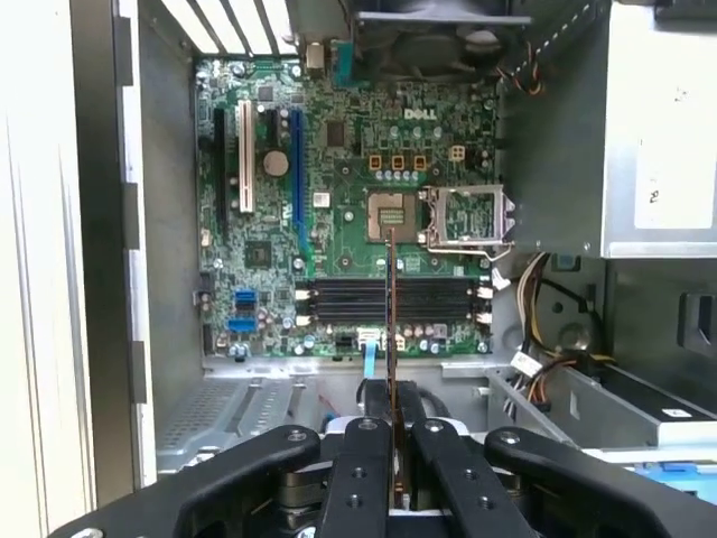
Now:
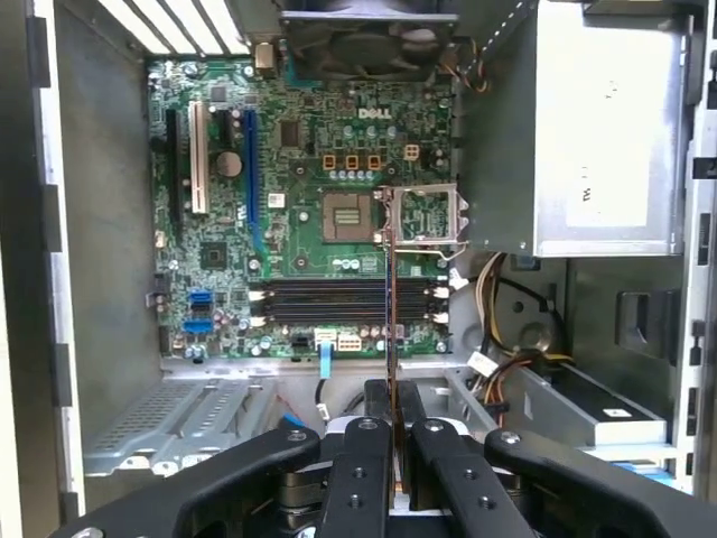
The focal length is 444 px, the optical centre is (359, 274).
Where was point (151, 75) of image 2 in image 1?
[199, 74]
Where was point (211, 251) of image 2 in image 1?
[255, 250]
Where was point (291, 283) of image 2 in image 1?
[336, 282]
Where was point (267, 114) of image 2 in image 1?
[313, 114]
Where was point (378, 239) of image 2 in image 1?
[422, 239]
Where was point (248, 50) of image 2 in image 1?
[295, 51]
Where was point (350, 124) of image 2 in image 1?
[396, 125]
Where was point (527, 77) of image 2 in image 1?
[594, 81]
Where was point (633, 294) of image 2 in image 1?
[696, 295]
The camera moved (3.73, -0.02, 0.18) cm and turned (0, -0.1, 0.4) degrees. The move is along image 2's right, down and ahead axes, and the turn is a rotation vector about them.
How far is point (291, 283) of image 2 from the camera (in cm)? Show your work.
In image 1: (336, 282)
Lens distortion: small
Without the rotation = (336, 282) rotated by (0, 0.1, -0.4) degrees = (337, 282)
Shift in x = 337 − 291 = 46 px
Pixels from centre = 337 − 359 = -22 px
Depth = (focal length × move right − pixels from centre × move ahead) / shift = (444 × 3.73 − (-22) × 0.18) / 46 = (1656.12 − (-3.96)) / 46 = 1660.08 / 46 = 36.1 cm
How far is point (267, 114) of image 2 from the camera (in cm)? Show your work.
In image 1: (313, 114)
Lens distortion: small
Without the rotation = (313, 114) rotated by (0, 0.1, -0.4) degrees = (313, 114)
Shift in x = 313 − 267 = 46 px
Pixels from centre = 313 − 359 = -46 px
Depth = (focal length × move right − pixels from centre × move ahead) / shift = (444 × 3.73 − (-46) × 0.18) / 46 = (1656.12 − (-8.28)) / 46 = 1664.4 / 46 = 36.2 cm
